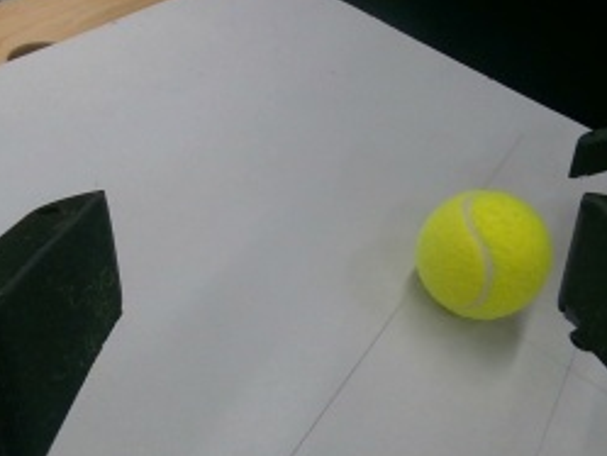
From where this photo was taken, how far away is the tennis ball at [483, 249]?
24.7 cm
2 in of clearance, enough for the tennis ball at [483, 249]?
no
